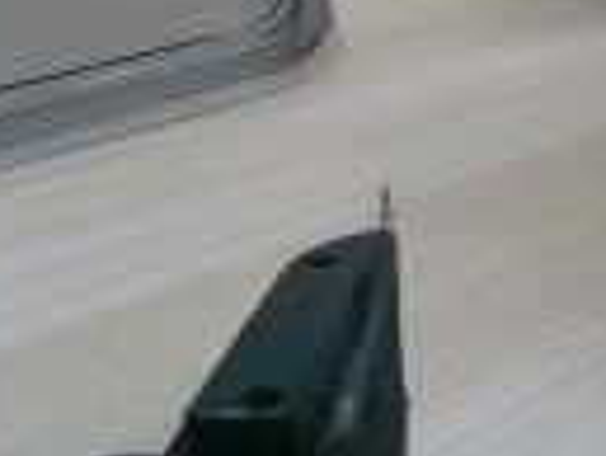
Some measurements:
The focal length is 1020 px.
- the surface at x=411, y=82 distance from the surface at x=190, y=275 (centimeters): 8
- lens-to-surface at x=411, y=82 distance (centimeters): 24
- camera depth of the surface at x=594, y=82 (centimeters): 25
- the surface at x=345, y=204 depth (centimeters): 21
